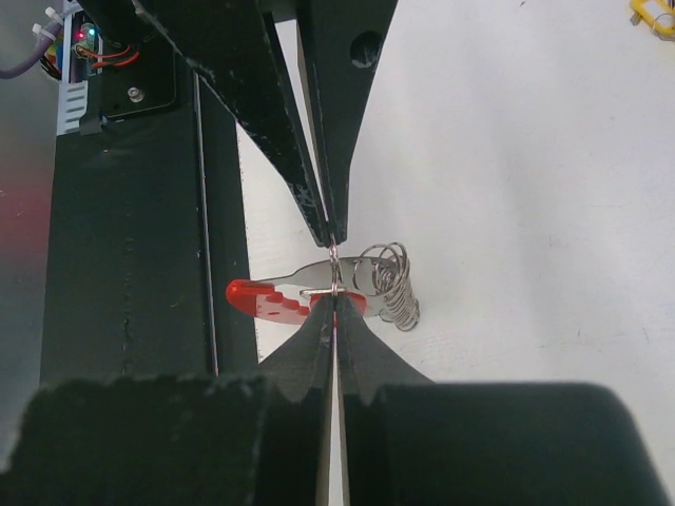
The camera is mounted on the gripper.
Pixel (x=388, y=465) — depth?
3 cm
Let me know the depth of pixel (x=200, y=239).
33 cm
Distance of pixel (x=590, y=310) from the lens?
29 cm
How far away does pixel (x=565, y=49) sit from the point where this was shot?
35 cm
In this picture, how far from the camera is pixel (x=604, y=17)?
35 cm
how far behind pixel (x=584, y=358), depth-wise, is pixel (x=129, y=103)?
9 cm
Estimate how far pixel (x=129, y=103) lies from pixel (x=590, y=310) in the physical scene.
41 cm
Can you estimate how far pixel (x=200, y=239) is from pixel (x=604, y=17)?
39 cm
